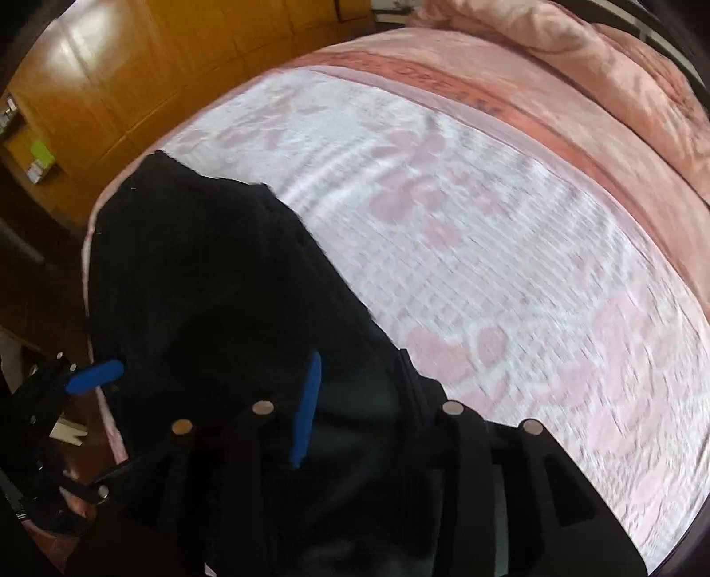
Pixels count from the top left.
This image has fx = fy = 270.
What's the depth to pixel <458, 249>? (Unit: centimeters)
20.8 centimeters
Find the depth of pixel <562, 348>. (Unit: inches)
6.4 inches
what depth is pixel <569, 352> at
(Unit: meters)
0.160 meters
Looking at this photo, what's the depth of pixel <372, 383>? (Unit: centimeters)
14.0 centimeters
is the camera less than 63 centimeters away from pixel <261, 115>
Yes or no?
yes
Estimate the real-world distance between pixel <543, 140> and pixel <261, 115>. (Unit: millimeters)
420 millimeters
